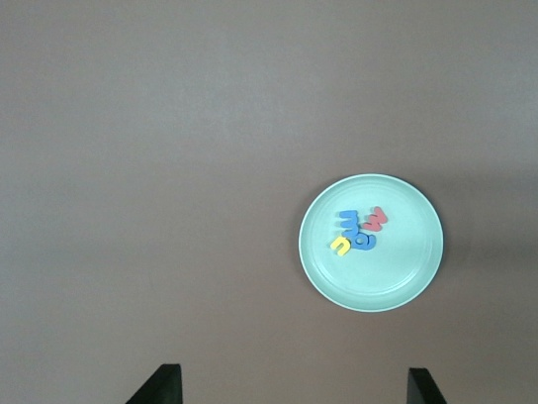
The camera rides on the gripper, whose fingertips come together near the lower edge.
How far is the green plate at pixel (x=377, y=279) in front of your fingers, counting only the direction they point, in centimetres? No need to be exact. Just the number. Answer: 40
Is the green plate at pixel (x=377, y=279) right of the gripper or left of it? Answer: right
